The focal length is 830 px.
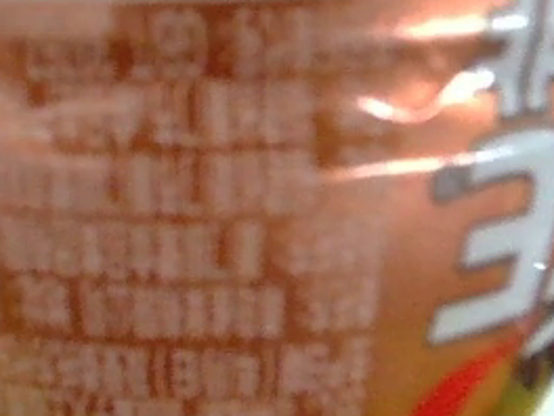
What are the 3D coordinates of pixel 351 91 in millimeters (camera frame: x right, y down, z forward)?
(4, -7, 47)

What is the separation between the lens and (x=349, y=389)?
0.052 meters

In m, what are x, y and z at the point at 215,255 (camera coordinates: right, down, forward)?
(-0.004, 0.003, 0.049)

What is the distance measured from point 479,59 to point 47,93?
0.082 feet

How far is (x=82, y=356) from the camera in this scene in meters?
0.050

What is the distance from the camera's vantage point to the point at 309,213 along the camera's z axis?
0.048 metres

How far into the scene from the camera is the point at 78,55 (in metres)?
0.046

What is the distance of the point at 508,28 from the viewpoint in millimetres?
48

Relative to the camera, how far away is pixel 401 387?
0.054 meters

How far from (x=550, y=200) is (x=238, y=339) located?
0.021 meters

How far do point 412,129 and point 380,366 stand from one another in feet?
0.049

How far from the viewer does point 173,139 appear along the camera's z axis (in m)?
0.047

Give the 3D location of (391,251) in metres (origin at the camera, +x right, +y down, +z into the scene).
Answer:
(0.007, 0.002, 0.050)

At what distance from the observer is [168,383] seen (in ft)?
0.168

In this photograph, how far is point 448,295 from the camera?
52 mm
